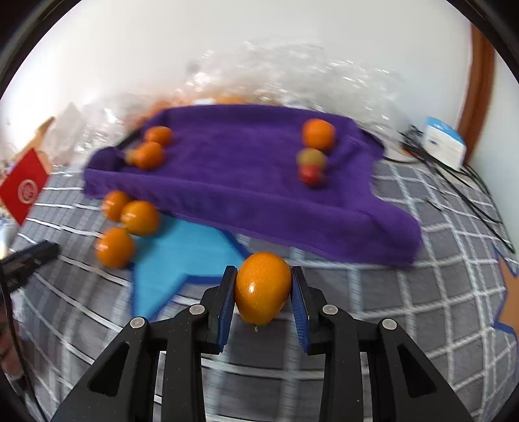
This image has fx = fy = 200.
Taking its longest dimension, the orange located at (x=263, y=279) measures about 41 millimetres.
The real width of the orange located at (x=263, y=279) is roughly 29 millimetres.
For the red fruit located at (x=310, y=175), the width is 23 millimetres.
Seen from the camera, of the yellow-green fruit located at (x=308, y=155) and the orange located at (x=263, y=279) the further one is the yellow-green fruit.
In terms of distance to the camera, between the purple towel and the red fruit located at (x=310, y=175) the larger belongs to the purple towel.
